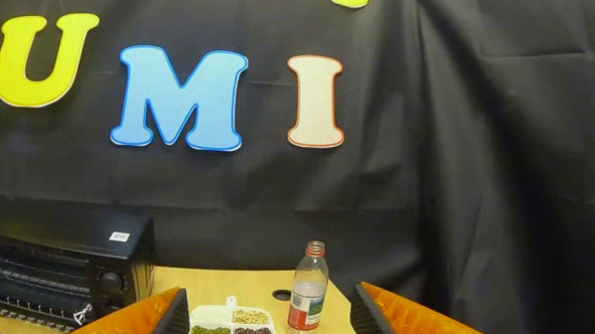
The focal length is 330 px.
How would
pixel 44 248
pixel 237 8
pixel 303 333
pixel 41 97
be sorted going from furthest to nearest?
pixel 237 8, pixel 41 97, pixel 303 333, pixel 44 248

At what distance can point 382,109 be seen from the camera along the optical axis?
92.0 centimetres

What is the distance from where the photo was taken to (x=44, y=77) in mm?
631

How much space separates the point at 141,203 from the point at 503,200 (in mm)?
911

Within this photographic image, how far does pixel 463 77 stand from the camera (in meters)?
0.818

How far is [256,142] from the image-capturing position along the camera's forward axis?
2.644ft

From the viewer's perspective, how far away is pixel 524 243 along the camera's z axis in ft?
2.090

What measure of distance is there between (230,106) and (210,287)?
0.496 m

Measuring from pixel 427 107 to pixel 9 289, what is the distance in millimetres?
1166

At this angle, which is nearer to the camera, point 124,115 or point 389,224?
point 124,115

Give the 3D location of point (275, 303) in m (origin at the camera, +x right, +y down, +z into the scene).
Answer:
(-0.040, 0.320, 0.614)

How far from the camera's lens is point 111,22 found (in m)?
0.681

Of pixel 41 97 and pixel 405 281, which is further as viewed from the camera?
pixel 405 281

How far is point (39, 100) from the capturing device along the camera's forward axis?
631mm

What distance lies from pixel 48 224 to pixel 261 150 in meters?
0.533

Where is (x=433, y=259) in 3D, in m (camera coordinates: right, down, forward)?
(0.395, 0.300, 0.841)

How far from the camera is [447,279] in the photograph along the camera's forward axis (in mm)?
760
